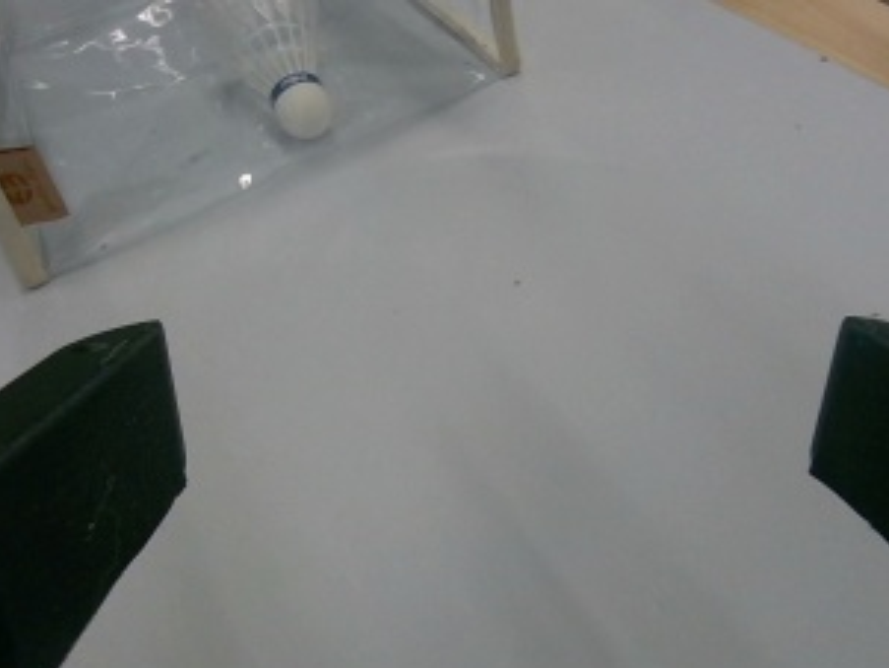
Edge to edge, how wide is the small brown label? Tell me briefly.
Best guess: 0.018 metres.
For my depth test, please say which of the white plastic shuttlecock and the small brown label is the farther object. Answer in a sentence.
I think the white plastic shuttlecock.
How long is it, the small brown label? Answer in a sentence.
It comes to about 0.029 metres.
